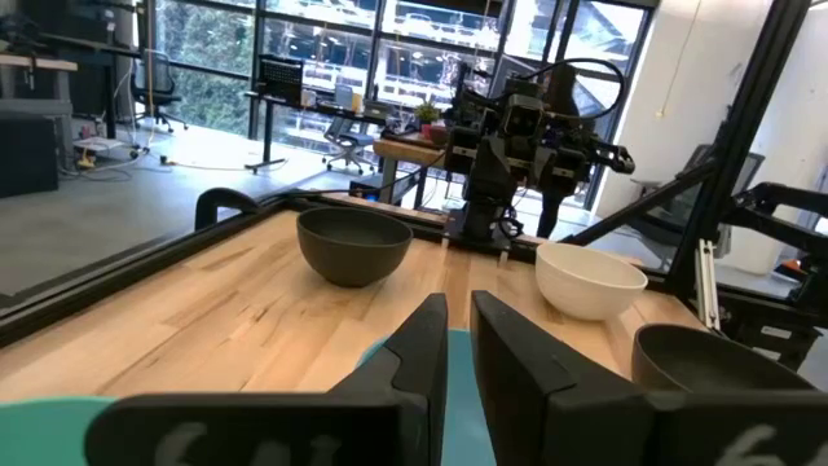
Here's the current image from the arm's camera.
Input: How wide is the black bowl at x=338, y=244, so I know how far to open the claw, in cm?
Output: 12.9
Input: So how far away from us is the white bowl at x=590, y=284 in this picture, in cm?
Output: 51.6
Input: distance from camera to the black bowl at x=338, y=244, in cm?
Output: 48.1
